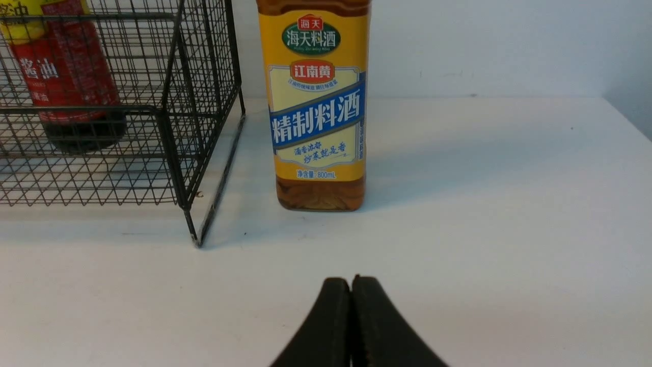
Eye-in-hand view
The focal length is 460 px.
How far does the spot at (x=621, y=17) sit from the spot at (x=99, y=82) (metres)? About 0.537 m apart.
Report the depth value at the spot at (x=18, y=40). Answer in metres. 0.339 m from the camera.
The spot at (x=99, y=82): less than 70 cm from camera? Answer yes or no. Yes.
